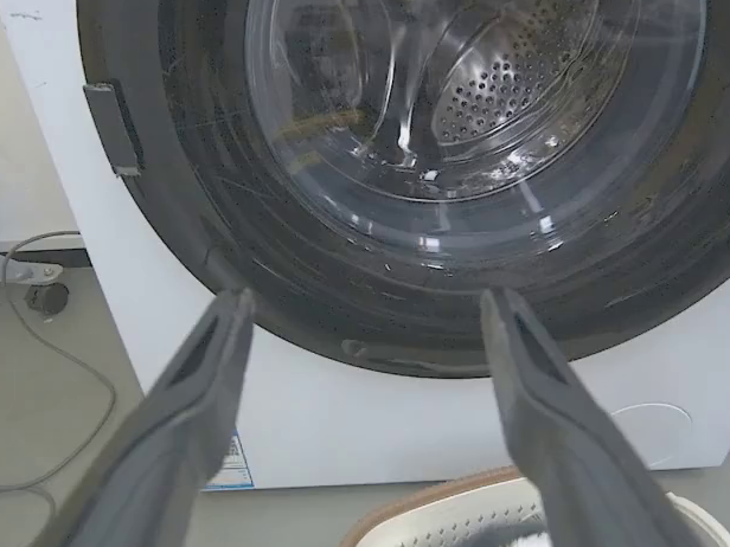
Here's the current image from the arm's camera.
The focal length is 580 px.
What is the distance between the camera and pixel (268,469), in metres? 0.63 metres
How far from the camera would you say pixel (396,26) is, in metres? 0.40 metres
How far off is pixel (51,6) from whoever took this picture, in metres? 0.36 metres
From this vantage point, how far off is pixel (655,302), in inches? 17 inches
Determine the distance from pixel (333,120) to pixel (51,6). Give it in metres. 0.20 metres
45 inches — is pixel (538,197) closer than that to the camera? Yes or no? yes
